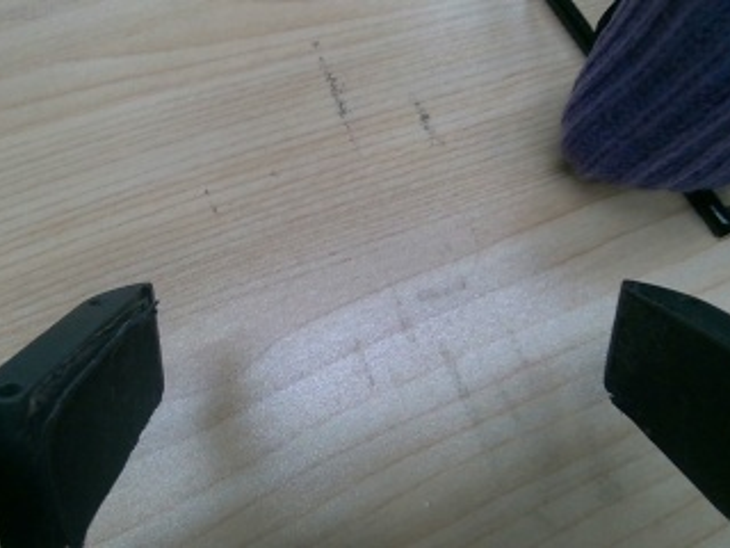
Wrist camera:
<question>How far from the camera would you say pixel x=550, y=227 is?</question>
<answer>0.132 meters</answer>
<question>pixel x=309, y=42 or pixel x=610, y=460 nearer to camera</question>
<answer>Pixel x=610, y=460</answer>
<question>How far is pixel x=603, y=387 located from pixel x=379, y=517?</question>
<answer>0.059 meters</answer>
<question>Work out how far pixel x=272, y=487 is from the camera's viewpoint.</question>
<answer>0.110 meters</answer>
